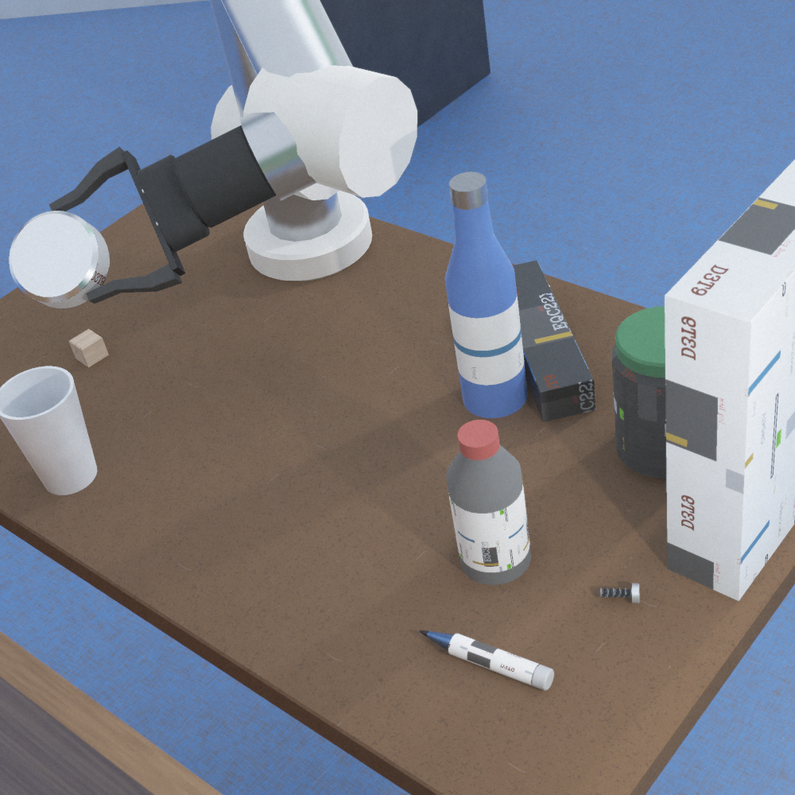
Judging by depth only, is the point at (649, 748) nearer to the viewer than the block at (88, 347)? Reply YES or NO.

YES

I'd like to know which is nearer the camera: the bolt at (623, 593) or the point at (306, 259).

bolt at (623, 593)

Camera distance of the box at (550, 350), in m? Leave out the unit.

1.140

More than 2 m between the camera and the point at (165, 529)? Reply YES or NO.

NO

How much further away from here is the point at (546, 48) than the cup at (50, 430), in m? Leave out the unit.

2.171

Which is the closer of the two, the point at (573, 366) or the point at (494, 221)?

point at (573, 366)

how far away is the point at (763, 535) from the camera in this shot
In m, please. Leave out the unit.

0.936

